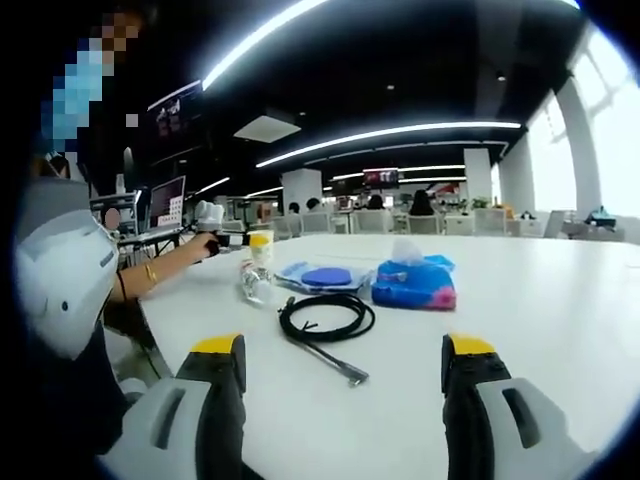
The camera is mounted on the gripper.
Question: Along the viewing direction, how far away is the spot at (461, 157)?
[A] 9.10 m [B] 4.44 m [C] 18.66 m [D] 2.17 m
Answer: [B]

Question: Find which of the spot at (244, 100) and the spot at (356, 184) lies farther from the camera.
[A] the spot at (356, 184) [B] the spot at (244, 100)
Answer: [A]

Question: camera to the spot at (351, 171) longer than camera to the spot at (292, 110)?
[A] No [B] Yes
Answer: [B]

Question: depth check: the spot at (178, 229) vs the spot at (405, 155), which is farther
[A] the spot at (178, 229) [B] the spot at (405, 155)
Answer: [B]

